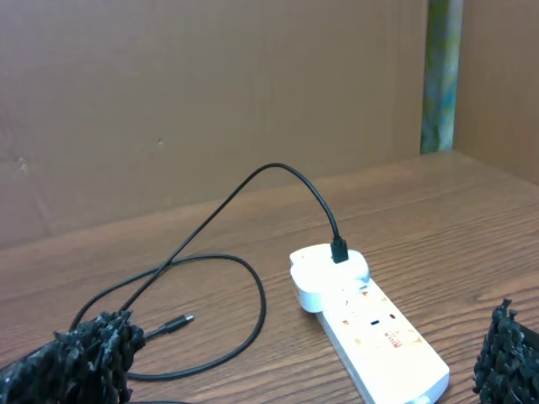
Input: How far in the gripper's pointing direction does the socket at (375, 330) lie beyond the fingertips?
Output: about 15.6 cm
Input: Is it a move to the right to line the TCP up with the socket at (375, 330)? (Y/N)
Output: Y
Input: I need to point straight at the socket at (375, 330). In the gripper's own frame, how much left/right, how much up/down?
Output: right 5.3 cm and down 15.0 cm
